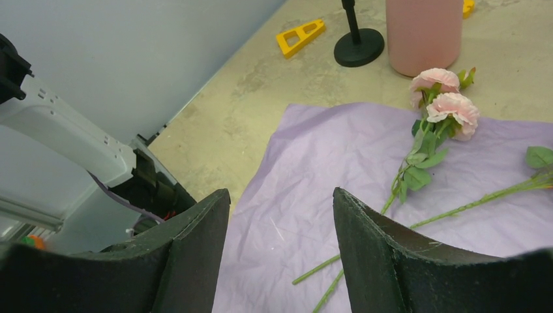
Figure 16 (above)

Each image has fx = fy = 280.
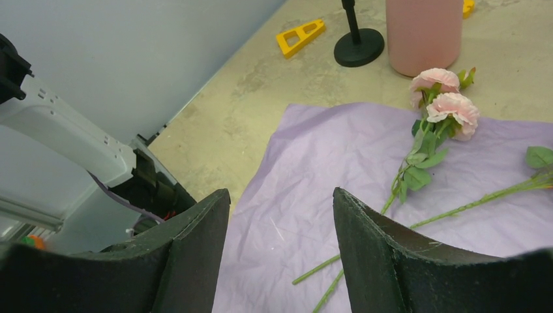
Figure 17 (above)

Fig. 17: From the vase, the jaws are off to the left as seen in the photo.
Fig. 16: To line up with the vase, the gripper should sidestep right.
